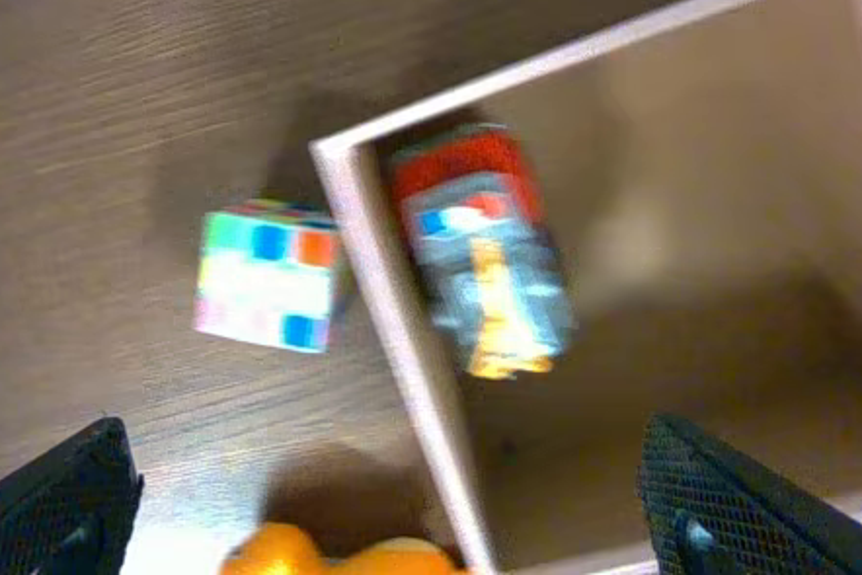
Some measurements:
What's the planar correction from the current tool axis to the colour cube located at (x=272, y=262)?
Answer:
left: 5.3 cm, down: 6.5 cm
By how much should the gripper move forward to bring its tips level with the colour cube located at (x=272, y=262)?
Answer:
17.3 cm
